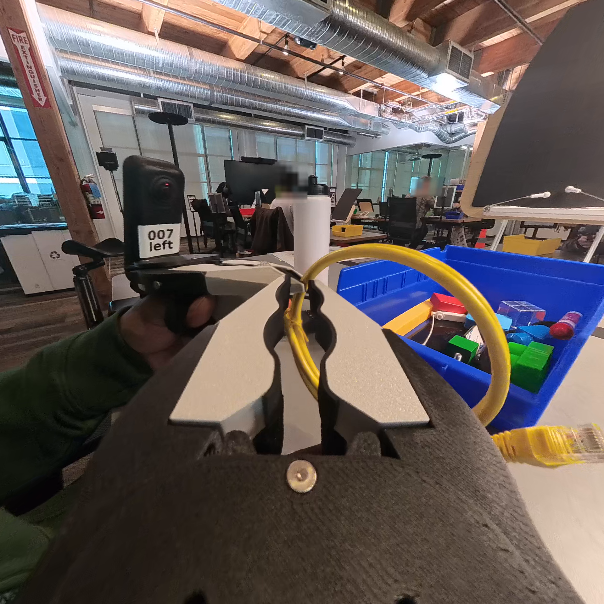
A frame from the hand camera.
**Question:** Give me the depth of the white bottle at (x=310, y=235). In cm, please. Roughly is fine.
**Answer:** around 48 cm

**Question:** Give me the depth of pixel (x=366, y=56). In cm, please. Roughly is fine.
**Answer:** around 295 cm

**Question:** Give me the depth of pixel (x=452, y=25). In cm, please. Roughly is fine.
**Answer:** around 369 cm

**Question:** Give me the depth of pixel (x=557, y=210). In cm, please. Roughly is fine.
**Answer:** around 44 cm

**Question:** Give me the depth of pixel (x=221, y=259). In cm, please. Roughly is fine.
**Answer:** around 23 cm

